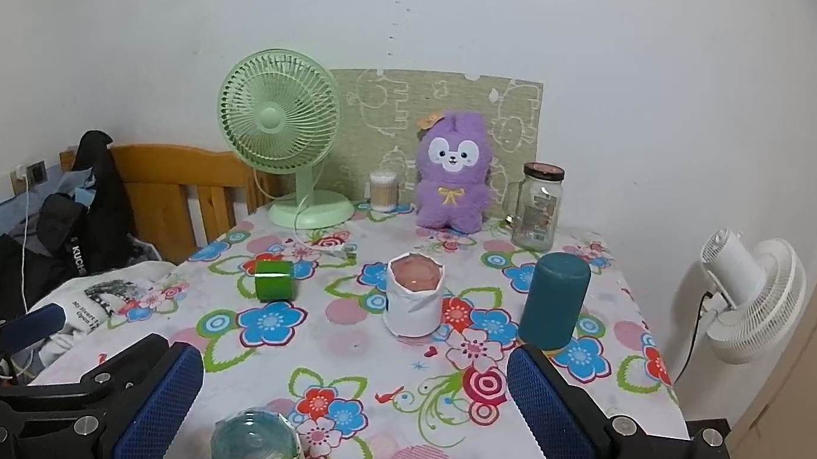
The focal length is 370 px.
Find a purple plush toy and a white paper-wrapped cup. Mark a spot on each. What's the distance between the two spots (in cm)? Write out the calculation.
Purple plush toy: at (454, 153), depth: about 62.1 cm
White paper-wrapped cup: at (411, 315), depth: about 37.8 cm
Gap across the image: about 26.1 cm
Depth gap = 62.1 - 37.8 = 24.3 cm
Straight-line distance = sqrt(gap across the image^2 + depth gap^2) = sqrt(26.1^2 + 24.3^2) = 35.7 cm
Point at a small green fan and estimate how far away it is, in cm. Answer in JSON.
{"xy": [278, 105], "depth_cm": 53.8}
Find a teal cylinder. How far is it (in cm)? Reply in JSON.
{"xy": [560, 277], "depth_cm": 31.3}
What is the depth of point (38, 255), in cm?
77.8
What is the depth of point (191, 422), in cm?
28.6
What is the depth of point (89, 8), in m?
0.78
